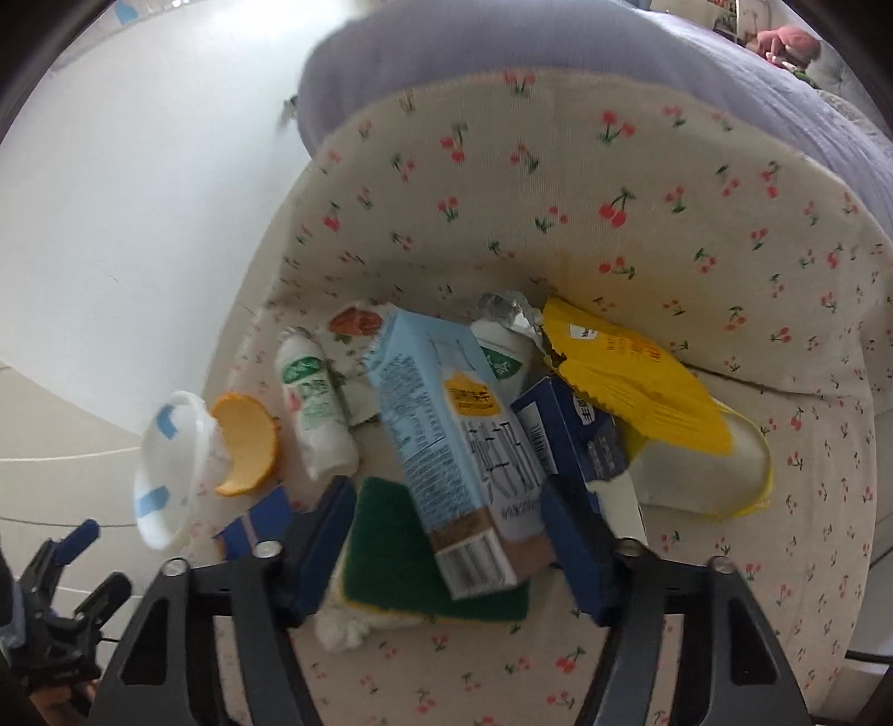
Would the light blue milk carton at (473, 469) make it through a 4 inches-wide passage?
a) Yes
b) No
a) Yes
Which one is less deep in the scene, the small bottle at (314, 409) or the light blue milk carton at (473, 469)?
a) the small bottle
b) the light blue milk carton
b) the light blue milk carton
